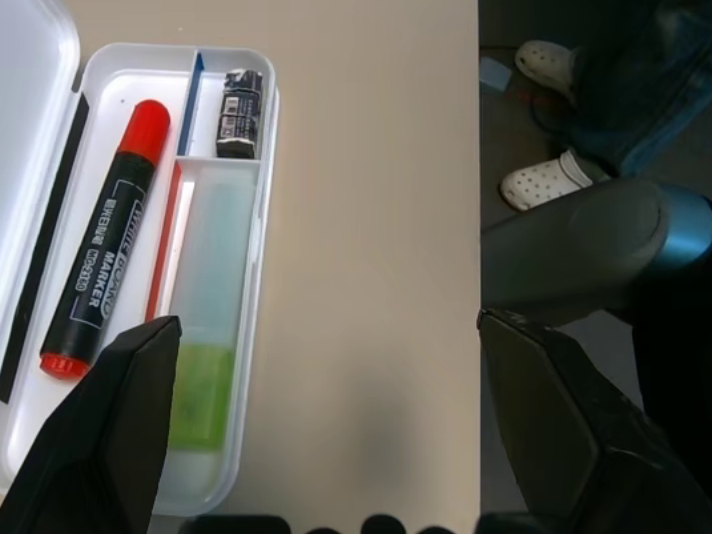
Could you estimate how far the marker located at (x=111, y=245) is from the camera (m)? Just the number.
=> 0.202
